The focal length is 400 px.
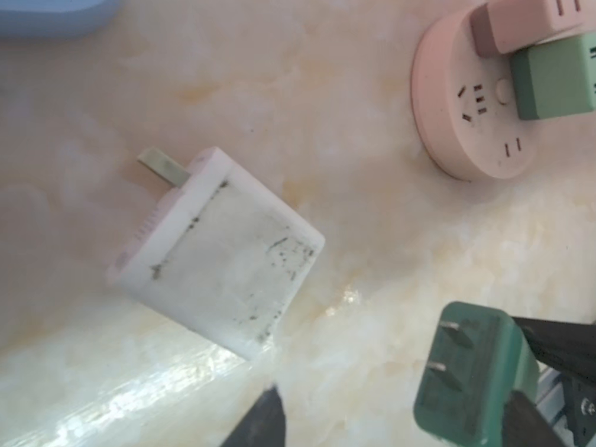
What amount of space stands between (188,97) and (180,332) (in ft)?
0.291

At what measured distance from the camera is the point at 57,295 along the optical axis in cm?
16.2

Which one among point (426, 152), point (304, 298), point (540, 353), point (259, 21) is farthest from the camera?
point (426, 152)

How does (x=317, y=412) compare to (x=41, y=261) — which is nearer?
(x=41, y=261)

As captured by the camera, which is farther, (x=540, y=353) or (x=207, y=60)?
(x=207, y=60)

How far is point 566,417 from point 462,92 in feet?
0.932

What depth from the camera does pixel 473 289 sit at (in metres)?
0.253

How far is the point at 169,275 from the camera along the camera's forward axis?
0.476 feet

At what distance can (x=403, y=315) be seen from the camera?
22.8 centimetres

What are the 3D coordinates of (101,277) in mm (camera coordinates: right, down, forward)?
(-67, 17, 167)

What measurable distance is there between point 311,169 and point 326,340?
8.1 cm

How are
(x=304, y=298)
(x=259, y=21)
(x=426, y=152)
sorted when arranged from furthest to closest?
(x=426, y=152)
(x=304, y=298)
(x=259, y=21)

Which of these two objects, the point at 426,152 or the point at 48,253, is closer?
the point at 48,253

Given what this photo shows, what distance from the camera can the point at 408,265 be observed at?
0.745 feet

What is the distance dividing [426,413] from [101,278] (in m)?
0.122

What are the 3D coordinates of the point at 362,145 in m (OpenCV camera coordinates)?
(0.035, -0.039, 0.208)

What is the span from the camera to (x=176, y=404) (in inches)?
7.16

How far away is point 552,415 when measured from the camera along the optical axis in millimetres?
301

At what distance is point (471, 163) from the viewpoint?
0.683ft

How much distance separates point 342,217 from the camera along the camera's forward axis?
20.6 centimetres

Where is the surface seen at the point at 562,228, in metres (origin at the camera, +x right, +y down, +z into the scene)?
(0.224, 0.006, 0.297)

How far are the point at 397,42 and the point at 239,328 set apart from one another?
0.528ft

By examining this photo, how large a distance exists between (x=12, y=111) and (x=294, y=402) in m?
0.155
